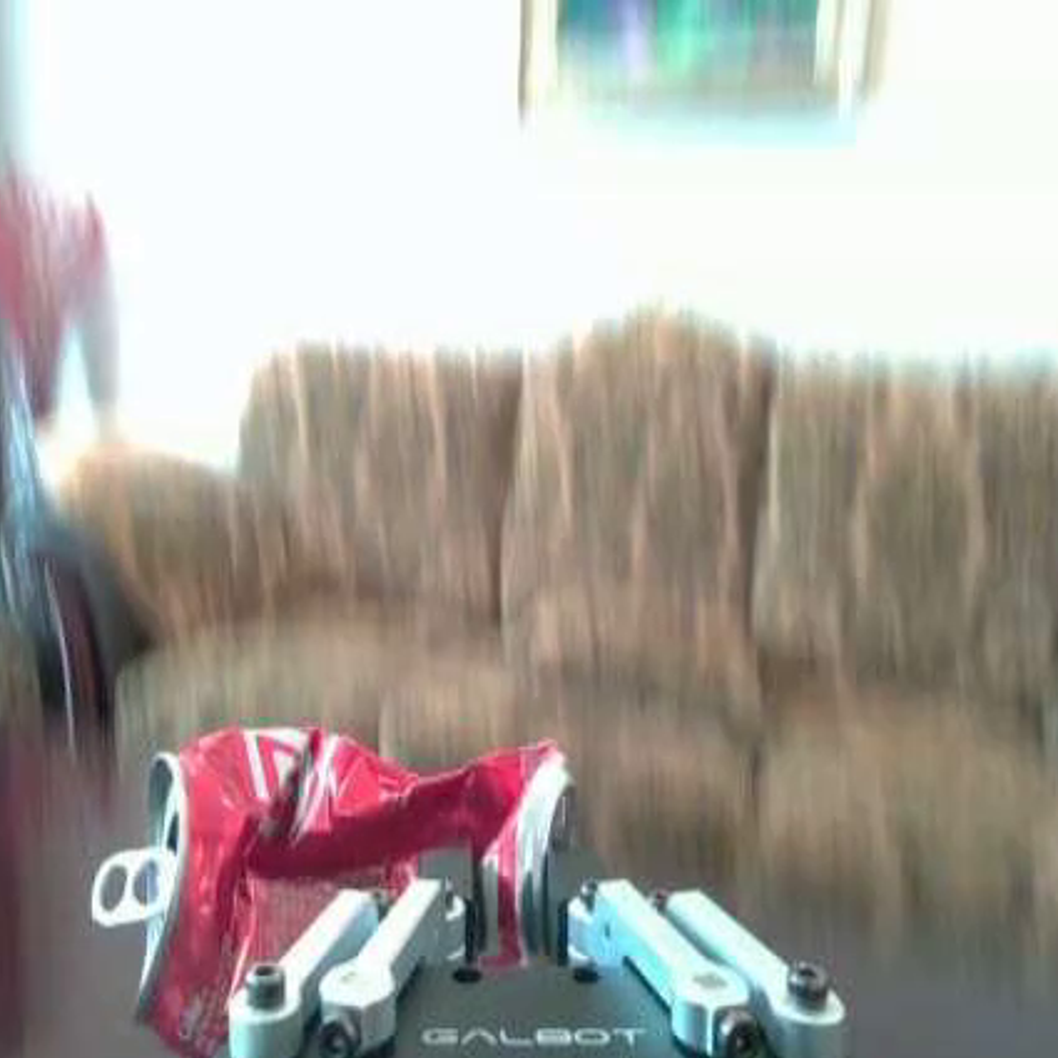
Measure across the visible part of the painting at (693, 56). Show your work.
Real span ≈ 45.6 cm
Edge pixels: (524, 56), (867, 56)
Span in the image = 867 − 524 = 343 px
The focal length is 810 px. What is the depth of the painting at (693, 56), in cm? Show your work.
Distance = focal length × real span / span in the image = 810 × 45.6 / 343 = 107.7 cm
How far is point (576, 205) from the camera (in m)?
1.183
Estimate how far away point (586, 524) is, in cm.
106.4
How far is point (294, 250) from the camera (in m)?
1.403
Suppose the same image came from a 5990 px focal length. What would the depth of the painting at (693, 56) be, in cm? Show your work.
Distance = focal length × real span / span in the image = 5990 × 45.6 / 343 = 796.3 cm
